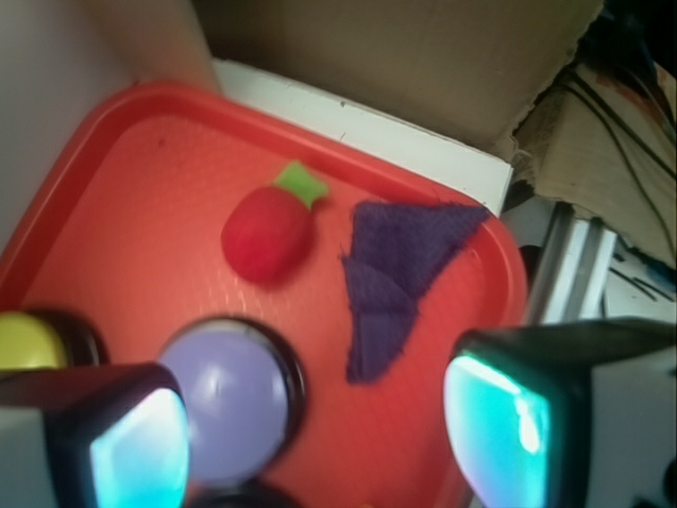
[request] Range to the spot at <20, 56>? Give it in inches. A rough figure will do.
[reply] 6 in
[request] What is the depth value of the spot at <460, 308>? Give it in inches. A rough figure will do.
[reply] 8 in
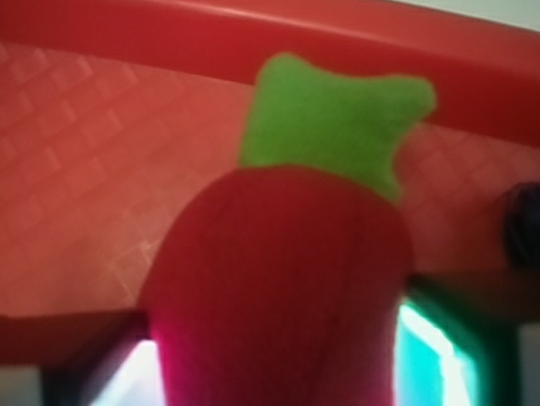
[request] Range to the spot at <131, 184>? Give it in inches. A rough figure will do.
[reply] 4 in
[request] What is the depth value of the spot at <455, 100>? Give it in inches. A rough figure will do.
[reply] 3 in
